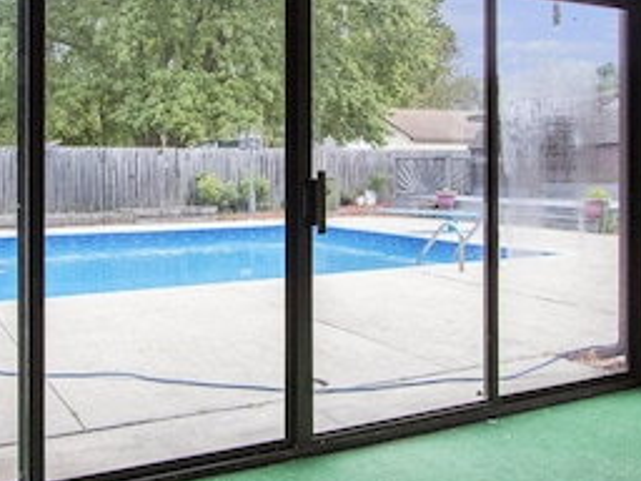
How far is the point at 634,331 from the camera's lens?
4.62 m

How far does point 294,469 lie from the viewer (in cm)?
328

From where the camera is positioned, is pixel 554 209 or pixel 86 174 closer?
pixel 86 174

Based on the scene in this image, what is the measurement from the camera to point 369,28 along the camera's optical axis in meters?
3.66

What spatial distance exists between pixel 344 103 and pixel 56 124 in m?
1.33

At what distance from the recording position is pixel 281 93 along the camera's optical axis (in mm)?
3322

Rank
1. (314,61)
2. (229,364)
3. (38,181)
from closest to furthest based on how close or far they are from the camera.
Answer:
(38,181) < (314,61) < (229,364)

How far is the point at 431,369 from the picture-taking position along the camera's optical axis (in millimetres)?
4446

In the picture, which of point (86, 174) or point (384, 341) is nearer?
point (86, 174)

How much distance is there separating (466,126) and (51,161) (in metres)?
2.12

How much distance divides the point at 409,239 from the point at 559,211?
83 centimetres

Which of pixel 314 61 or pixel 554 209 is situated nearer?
pixel 314 61

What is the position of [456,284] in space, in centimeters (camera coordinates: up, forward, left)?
(-22, 429, -70)

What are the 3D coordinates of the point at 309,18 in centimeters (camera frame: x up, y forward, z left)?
(94, 331, 5)

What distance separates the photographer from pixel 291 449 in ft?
11.1

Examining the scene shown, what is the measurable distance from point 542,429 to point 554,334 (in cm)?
83

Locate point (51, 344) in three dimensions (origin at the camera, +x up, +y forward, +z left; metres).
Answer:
(-0.41, 3.07, 1.07)

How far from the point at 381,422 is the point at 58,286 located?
1589mm

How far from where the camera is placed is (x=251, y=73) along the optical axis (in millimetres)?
3366

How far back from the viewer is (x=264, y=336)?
3.90 metres

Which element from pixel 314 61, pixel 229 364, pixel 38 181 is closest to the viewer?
pixel 38 181

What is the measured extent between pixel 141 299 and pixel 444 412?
1.54 metres

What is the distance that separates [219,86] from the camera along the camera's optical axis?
3334 millimetres
